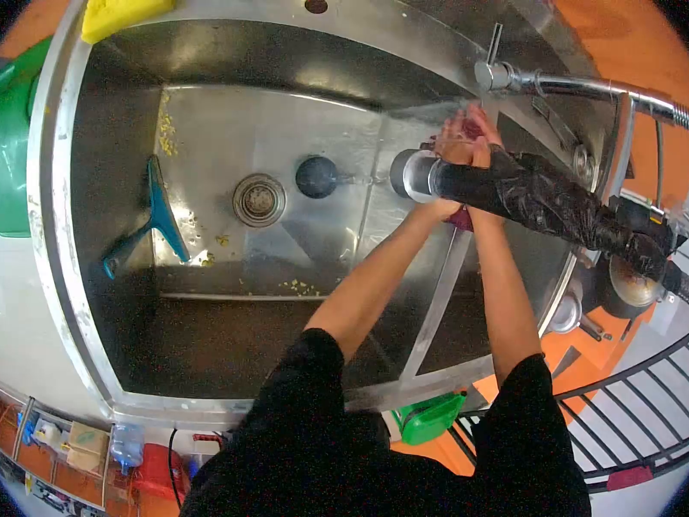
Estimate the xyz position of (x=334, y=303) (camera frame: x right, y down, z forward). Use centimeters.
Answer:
(-1.1, 5.1, 29.6)

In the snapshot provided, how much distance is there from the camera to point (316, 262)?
2.151ft

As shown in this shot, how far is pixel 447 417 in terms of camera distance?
1341mm

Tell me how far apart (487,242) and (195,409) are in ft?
1.708

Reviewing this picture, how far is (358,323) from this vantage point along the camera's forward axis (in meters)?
0.294

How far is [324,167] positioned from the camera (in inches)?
21.25

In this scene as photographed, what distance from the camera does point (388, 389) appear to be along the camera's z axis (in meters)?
0.473

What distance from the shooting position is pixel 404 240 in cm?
31.6

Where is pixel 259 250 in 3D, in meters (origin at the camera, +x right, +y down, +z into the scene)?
(-0.196, -0.020, 0.587)

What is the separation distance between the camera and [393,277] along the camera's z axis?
314 mm

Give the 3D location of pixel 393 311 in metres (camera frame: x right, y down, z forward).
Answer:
(0.079, 0.085, 0.418)

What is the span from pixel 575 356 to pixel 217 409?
1.437m

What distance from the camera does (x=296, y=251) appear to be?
627 millimetres

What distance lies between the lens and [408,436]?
1.287m
